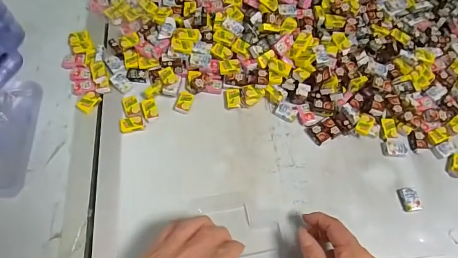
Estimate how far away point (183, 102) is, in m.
0.427
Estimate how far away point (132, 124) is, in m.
0.412
